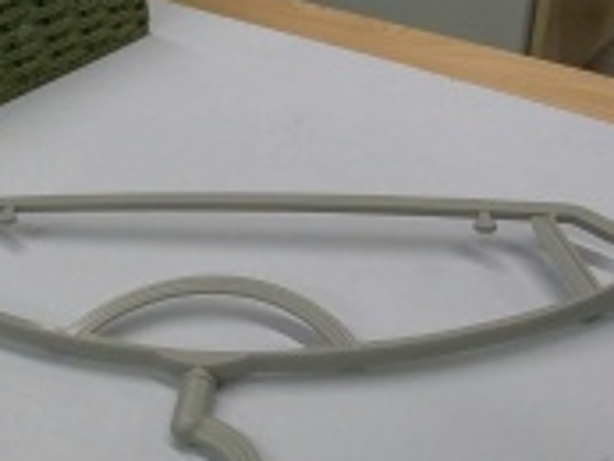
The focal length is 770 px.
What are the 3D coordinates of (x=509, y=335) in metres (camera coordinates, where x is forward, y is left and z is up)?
(0.307, -0.079, -0.042)

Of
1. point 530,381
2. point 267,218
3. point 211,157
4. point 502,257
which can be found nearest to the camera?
point 530,381

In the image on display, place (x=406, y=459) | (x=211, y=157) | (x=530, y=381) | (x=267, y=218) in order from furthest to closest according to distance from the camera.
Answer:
(x=211, y=157) → (x=267, y=218) → (x=530, y=381) → (x=406, y=459)

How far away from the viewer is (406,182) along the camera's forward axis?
407mm

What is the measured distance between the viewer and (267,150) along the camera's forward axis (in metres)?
0.438

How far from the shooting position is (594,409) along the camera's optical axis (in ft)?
0.937

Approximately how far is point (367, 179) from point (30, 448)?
218 mm

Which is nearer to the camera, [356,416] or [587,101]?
[356,416]

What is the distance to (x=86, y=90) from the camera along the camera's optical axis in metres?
0.505

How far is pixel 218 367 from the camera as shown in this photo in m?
0.295

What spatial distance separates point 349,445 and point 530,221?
139 mm

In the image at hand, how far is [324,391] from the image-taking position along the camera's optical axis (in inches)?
11.64

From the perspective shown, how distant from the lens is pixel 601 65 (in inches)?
70.40

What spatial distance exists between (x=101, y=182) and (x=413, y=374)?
0.688ft

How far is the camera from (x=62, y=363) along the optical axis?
31.1 cm

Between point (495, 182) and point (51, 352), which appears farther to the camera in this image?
point (495, 182)

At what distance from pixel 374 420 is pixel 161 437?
0.260 ft

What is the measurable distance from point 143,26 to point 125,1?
25 millimetres

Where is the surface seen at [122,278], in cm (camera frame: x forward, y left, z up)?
(35.4, 8.6, -2.3)

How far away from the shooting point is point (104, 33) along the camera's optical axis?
53.8 centimetres

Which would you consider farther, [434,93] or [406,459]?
[434,93]

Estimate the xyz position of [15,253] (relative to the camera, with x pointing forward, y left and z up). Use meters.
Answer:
(0.371, 0.144, -0.011)

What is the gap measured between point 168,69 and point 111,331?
252 millimetres
